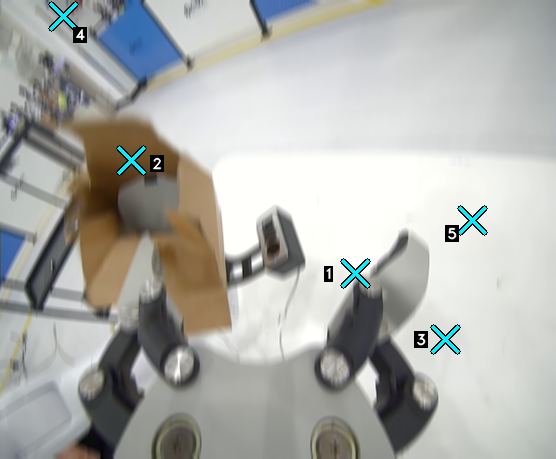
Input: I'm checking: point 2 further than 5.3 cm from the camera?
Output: Yes
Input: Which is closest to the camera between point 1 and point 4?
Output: point 1
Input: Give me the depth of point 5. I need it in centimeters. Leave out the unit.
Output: 32.6
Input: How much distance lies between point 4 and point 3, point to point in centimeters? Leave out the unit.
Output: 491.9
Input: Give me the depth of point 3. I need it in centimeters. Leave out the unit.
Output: 28.5
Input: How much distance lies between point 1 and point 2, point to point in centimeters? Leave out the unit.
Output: 37.9
